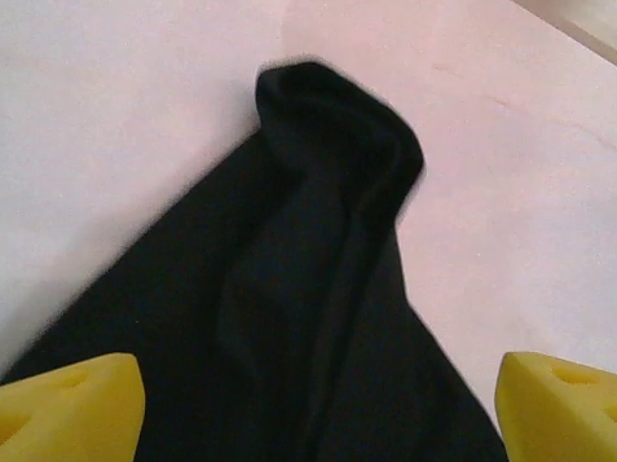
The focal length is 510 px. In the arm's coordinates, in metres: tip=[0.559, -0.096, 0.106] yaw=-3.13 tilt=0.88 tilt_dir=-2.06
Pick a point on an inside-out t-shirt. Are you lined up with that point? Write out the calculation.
Inside-out t-shirt: at (324, 269)
Going straight down, the gripper lands at: (193, 365)
Offset right in the image ≈ 0.044 m
Offset up in the image ≈ 0.031 m
Image right, in the arm's axes = (cos(yaw), sin(yaw)) = (cos(-3.13), sin(-3.13)) = (-1.000, -0.012)
Image up, in the arm's axes = (-sin(yaw), cos(yaw)) = (0.012, -1.000)
Move = offset right × image right + offset up × image up = 0.044 × (-1.000, -0.012) + 0.031 × (0.012, -1.000) = (-0.044, -0.032) m
Goal = tip + move = (0.559, -0.096) + (-0.044, -0.032) = (0.515, -0.128) m
Length of the move = √((-0.044)² + (-0.032)²) = 0.054 m
Lined up (within 0.02 m)? 0.054 ≥ 0.02, so no
